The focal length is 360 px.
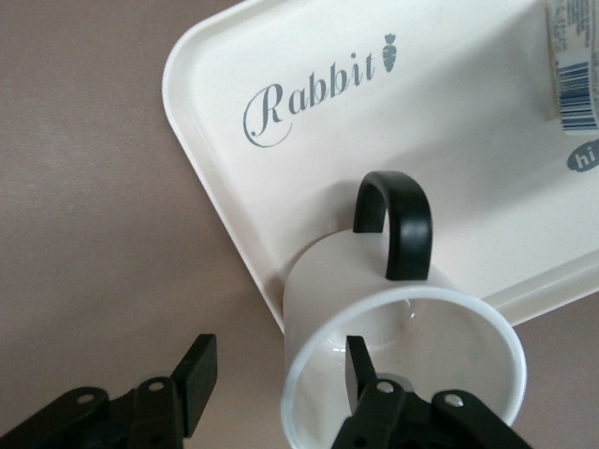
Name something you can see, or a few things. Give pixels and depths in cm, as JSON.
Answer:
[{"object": "white cup", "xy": [402, 366], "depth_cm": 21.3}, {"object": "cream tray", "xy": [309, 179], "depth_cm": 19.4}]

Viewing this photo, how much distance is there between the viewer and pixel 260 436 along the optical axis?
248 millimetres

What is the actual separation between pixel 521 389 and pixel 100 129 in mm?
223

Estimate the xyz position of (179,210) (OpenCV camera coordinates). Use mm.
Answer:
(-67, -9, 196)

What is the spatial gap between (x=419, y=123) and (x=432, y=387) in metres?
0.139

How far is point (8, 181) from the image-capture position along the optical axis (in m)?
0.184

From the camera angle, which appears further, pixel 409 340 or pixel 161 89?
pixel 409 340

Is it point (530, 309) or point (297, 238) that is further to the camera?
point (530, 309)

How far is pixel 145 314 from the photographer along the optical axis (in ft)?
0.700

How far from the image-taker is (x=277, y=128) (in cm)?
18.5

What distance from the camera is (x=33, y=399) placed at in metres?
0.224

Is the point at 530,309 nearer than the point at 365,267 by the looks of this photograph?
No

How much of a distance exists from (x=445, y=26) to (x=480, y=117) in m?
0.050

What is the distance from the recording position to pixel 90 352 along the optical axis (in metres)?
0.218

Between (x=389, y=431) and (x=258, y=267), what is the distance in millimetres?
127

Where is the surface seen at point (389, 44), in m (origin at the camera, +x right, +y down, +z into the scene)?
(0.043, -0.091, 0.178)

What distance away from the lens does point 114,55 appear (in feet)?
0.562

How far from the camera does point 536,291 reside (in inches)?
8.92
